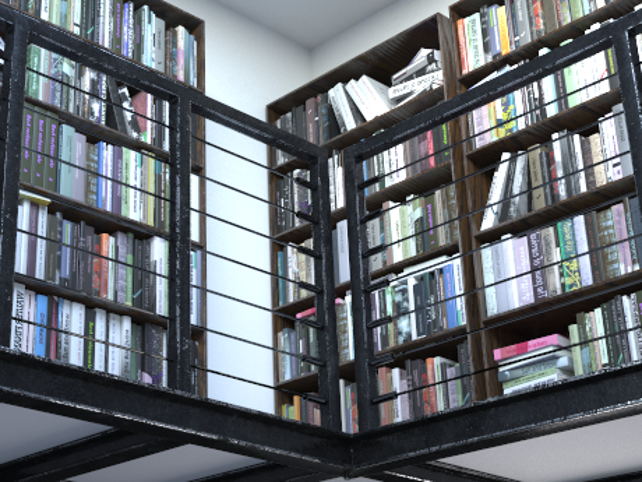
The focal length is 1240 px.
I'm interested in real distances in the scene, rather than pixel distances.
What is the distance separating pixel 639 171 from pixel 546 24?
4.30ft

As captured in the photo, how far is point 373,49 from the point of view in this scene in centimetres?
456

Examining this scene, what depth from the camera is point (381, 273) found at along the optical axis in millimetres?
4256

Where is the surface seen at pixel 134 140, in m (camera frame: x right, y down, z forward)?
(-0.59, -0.32, 3.90)

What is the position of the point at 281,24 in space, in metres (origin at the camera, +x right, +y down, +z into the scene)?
(-0.16, -0.88, 5.07)

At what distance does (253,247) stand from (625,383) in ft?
6.81

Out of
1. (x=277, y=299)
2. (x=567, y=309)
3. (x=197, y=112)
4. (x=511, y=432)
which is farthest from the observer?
(x=277, y=299)

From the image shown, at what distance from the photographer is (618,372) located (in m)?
2.76

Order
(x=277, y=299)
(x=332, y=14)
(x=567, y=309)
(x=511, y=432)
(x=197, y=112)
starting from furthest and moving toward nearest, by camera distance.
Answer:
(x=332, y=14), (x=277, y=299), (x=567, y=309), (x=197, y=112), (x=511, y=432)

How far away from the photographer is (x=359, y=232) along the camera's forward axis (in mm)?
3439

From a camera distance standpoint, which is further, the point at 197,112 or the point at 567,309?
the point at 567,309

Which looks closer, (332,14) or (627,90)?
(627,90)

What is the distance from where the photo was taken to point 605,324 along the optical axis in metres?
3.63

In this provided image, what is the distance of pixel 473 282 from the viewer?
13.2 feet

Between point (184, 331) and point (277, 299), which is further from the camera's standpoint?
point (277, 299)

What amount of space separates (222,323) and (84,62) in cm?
158

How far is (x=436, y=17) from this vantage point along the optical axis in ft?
14.4

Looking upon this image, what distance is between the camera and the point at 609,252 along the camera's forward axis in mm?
3678

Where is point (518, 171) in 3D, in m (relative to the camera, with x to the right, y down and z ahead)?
(0.61, -0.22, 3.97)

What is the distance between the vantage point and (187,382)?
2884mm

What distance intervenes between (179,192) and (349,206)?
607 millimetres

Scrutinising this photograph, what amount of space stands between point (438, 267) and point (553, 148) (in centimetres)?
52

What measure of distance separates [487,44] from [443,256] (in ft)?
2.40
